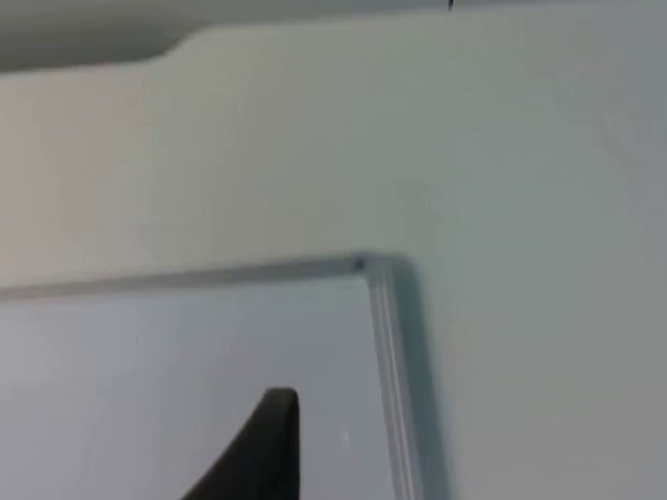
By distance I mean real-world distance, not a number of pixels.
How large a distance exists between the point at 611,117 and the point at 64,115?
1.244ft

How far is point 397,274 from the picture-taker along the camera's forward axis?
405mm

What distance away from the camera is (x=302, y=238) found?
0.419 metres

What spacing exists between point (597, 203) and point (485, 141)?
0.083m

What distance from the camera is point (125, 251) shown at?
1.375 ft

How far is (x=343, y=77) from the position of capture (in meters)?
0.473

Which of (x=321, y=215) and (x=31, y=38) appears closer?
(x=321, y=215)

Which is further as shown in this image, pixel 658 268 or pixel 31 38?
pixel 31 38

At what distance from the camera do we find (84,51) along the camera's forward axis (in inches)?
20.20

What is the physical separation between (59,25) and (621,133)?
1.398 ft

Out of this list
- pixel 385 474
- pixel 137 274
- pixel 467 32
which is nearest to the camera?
pixel 385 474

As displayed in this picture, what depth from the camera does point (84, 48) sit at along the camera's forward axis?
51.5 cm

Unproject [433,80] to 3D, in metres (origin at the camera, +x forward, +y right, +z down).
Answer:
(0.470, 0.071, -0.121)

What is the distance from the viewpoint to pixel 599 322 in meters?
0.388

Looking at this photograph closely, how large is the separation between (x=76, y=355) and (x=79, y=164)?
0.456 ft

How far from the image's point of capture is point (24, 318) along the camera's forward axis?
395 mm

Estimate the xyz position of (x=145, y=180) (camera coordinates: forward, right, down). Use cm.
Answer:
(44.2, -12.7, -4.7)

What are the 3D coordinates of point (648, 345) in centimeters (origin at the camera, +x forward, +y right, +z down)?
(38.1, 18.3, 5.6)

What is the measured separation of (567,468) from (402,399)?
96 millimetres

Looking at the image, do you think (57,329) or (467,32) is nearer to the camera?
(57,329)

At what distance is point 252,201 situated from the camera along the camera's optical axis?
43.2 centimetres

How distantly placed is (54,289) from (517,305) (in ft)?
0.927

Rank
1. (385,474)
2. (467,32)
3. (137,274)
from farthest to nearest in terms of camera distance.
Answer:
1. (467,32)
2. (137,274)
3. (385,474)
